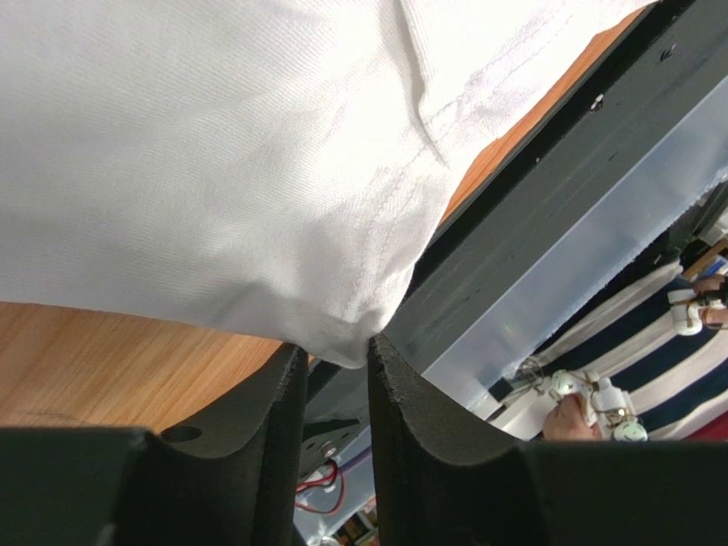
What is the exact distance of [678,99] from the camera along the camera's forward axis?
0.872 ft

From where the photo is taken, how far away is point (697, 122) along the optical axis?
1.086 ft

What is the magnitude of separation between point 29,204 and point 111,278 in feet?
0.083

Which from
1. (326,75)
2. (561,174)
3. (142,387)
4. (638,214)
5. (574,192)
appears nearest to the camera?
(326,75)

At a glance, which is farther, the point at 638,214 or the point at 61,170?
the point at 638,214

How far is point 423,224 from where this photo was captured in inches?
5.78

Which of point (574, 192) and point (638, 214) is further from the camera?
point (638, 214)

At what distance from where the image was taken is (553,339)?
3.252 feet

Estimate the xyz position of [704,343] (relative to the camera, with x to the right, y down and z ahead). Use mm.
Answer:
(607, 127, 900)

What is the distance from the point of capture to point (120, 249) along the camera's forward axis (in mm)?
94

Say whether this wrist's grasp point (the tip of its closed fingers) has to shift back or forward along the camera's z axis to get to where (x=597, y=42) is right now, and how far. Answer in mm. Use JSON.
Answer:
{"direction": "forward", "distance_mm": 23}

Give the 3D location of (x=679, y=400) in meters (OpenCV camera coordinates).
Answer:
(0.556, 0.225, 0.889)

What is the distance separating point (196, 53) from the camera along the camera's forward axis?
0.078 m

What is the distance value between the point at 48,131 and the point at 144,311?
0.050m

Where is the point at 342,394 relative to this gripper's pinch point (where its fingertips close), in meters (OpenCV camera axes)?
(-0.004, 0.046, 0.120)

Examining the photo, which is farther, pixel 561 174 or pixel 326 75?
pixel 561 174

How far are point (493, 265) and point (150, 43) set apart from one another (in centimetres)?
22.5

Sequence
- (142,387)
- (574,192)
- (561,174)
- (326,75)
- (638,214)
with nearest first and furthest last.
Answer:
(326,75), (142,387), (561,174), (574,192), (638,214)

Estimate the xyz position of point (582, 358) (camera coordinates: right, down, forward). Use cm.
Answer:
(41.4, 16.3, 95.4)

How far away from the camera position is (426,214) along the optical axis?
14.5 cm

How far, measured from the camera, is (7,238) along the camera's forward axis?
0.078 m

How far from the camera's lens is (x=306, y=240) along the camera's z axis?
127 mm

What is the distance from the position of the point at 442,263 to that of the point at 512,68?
10.5cm

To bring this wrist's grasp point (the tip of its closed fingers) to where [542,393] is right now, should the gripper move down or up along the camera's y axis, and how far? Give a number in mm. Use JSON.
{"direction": "down", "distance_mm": 205}

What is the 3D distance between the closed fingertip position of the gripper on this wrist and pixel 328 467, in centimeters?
22.9

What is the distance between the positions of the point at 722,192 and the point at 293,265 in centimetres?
81.9

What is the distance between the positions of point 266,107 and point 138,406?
103 mm
